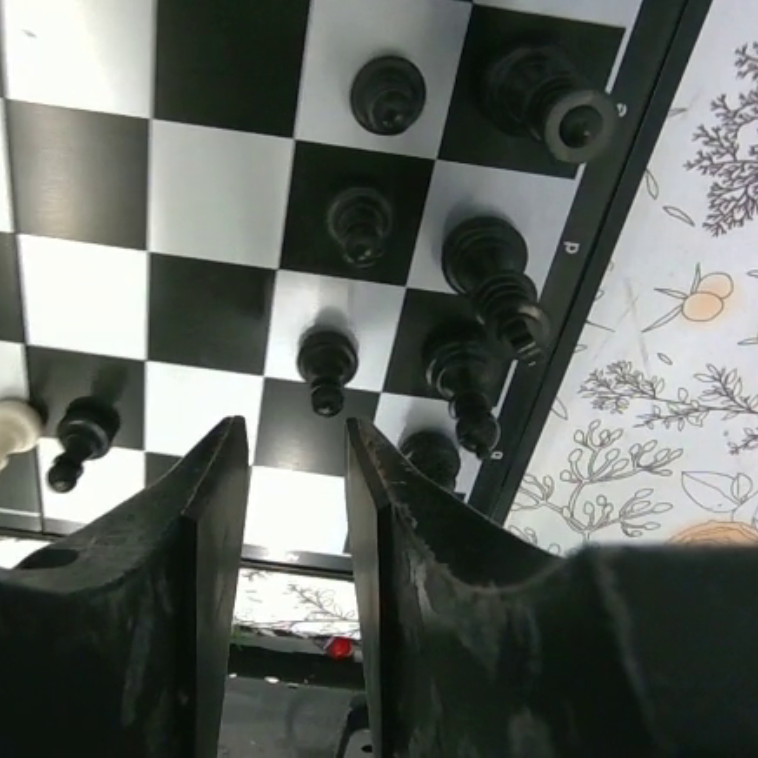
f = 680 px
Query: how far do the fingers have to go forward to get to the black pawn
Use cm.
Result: 2.3
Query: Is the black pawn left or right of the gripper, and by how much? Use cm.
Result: right by 0.9
